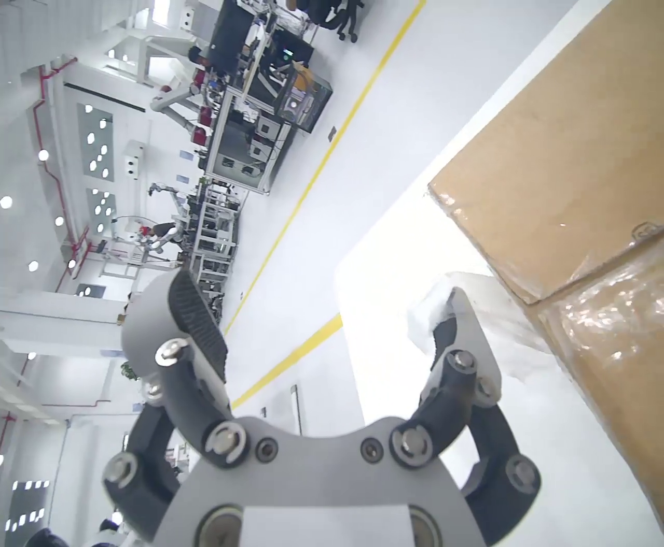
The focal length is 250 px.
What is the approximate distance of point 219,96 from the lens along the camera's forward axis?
2932 millimetres

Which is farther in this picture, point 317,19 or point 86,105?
point 86,105

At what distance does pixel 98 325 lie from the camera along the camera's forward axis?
470.8 cm

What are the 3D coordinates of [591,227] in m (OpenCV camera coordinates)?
(0.145, -0.026, 0.124)

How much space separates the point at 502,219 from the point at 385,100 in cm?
189.1

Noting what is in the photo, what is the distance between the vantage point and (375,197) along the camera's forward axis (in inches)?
60.82

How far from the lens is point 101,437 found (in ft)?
16.209

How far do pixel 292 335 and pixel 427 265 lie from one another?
1886 millimetres

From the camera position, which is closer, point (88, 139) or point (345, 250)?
point (345, 250)

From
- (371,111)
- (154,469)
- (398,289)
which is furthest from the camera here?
(371,111)

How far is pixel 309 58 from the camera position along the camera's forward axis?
3107 millimetres

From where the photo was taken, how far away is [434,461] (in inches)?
2.24

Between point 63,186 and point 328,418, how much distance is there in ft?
24.802

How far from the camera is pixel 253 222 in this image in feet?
13.480

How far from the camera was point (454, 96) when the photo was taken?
1161mm

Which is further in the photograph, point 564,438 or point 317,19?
point 317,19

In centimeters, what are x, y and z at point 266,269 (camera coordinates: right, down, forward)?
(-71.6, -8.0, 310.2)

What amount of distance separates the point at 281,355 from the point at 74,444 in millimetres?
6147

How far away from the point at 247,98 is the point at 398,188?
2.196 meters

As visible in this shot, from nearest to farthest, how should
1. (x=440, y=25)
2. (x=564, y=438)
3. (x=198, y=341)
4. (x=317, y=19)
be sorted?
1. (x=198, y=341)
2. (x=564, y=438)
3. (x=440, y=25)
4. (x=317, y=19)

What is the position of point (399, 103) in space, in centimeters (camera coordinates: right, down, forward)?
(47.1, -107.4, 150.5)

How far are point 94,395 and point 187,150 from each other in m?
5.873

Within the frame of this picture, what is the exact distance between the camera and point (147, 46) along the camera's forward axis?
4268 mm
